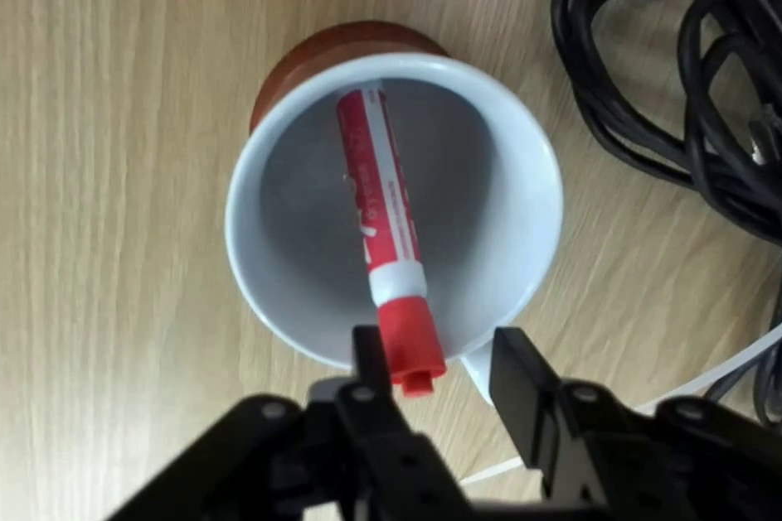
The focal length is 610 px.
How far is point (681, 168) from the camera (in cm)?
23.7
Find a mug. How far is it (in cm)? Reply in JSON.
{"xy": [541, 206], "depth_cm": 16.5}
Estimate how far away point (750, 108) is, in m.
0.241
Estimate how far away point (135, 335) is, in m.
0.290
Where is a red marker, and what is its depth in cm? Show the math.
Location: (395, 206)
Edges: (364, 247), (415, 236)
Span in the image = sqrt((415 - 364)^2 + (247 - 236)^2) = 52 px
Physical span ≈ 1.6 cm
Distance from the camera = focal length * physical span / span in the image = 610 * 1.6 / 52 = 18.8 cm
